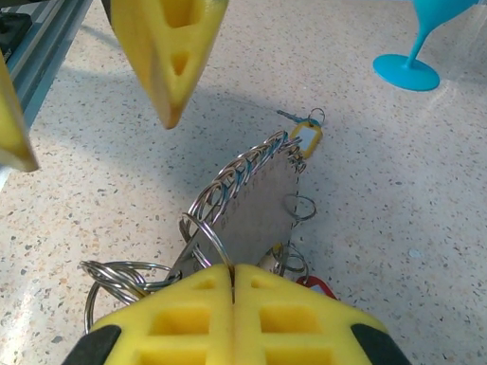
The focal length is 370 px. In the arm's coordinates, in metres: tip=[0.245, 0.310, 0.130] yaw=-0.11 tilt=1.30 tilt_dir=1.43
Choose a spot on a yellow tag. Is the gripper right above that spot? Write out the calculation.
Yellow tag: at (310, 133)
Going straight down, the gripper lands: below the picture
Offset right in the picture ≈ 0.082 m
Offset up in the picture ≈ 0.204 m
Picture right, in the arm's axes = (cos(yaw), sin(yaw)) = (cos(-0.11), sin(-0.11)) = (0.994, -0.110)
Picture up, in the arm's axes = (-sin(yaw), cos(yaw)) = (0.110, 0.994)
Move = offset right · picture right + offset up · picture up = 0.082 · (0.994, -0.110) + 0.204 · (0.110, 0.994) = (0.104, 0.194) m
Target = tip + move = (0.245, 0.310) + (0.104, 0.194) = (0.349, 0.504) m
Length of the move = √(0.104² + 0.194²) = 0.220 m
Lined up (within 0.02 m)? 0.220 ≥ 0.02, so no
